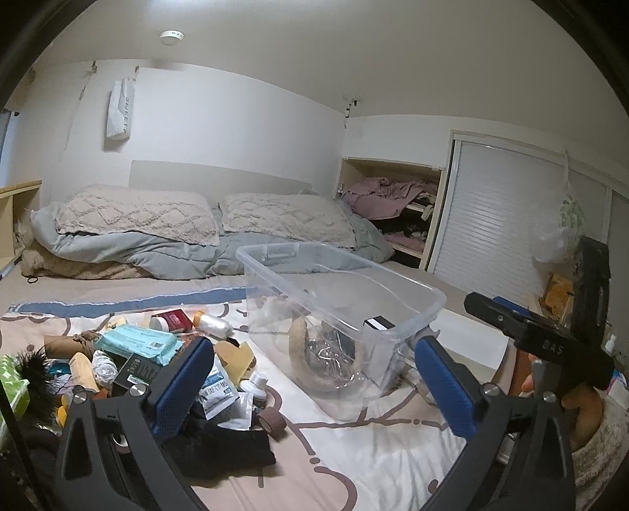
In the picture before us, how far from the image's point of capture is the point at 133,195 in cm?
73.5

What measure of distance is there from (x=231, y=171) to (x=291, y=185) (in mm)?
407

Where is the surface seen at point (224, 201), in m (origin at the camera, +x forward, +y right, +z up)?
(1.092, -0.428, 0.334)

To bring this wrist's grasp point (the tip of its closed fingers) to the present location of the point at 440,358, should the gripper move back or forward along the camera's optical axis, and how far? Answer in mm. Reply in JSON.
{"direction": "back", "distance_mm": 42}

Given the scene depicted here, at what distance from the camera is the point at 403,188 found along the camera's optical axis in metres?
1.38

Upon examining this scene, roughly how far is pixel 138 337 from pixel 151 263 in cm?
45.8

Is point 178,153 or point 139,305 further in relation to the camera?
point 178,153

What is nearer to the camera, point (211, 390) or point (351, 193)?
point (211, 390)

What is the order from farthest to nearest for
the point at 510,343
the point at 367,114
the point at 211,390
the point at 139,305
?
the point at 367,114, the point at 510,343, the point at 139,305, the point at 211,390

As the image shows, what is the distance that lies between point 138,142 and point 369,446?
138.4 cm

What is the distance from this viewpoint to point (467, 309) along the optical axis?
16.7 centimetres

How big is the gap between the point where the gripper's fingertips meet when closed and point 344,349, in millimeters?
193

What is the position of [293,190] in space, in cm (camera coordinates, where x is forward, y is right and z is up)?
(148.6, -11.9, 50.9)

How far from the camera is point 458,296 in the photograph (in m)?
0.98

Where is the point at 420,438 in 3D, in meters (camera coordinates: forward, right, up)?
(0.295, 0.177, -0.274)

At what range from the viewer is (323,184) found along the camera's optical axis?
1.63m

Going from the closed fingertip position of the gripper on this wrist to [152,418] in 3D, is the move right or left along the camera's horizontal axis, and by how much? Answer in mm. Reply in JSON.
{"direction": "left", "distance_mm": 56}

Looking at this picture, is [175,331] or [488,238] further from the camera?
[488,238]

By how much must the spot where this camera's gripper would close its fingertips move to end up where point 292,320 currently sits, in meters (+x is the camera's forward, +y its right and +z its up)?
(0.244, -0.030, -0.044)

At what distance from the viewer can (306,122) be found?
1.36m

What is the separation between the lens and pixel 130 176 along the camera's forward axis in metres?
0.86

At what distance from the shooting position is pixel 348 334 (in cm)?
26.6

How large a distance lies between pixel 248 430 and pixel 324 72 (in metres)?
1.38

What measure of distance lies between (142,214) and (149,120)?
1.879ft

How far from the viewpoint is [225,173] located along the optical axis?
1.18 meters

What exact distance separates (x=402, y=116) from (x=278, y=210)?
999 millimetres

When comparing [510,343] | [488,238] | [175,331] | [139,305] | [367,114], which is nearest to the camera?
[175,331]
